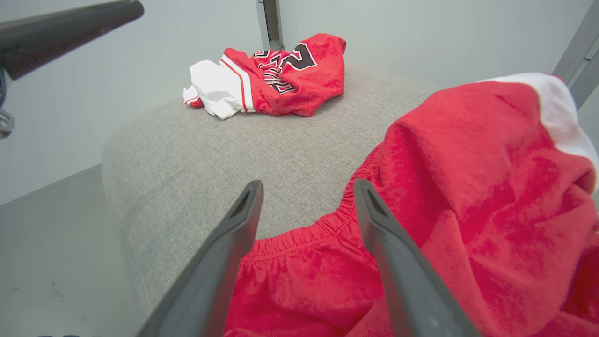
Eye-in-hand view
The garment near (x=468, y=187) lies at roughly 120 mm from the camera.
The spot at pixel (x=313, y=277) lies at roughly 141 mm from the camera.
The jersey near (x=285, y=70) lies at roughly 339 mm from the camera.
The spot at pixel (x=134, y=201) lies at roughly 249 mm from the camera.
The spot at pixel (x=223, y=142) lies at roughly 287 mm from the camera.
